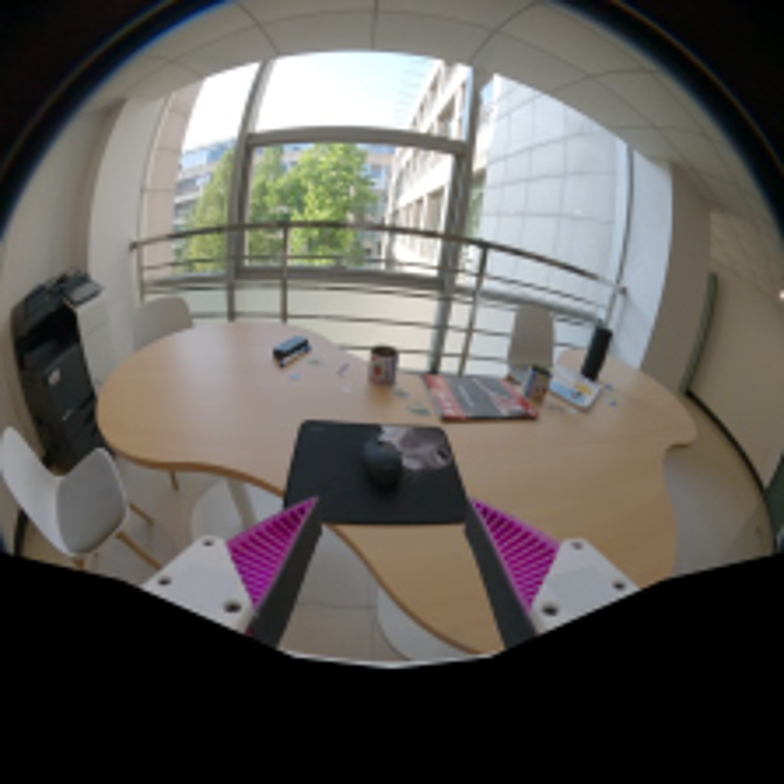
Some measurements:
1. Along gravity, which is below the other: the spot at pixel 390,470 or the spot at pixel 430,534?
the spot at pixel 430,534
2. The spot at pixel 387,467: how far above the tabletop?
0.040 m
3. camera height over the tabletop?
0.391 m
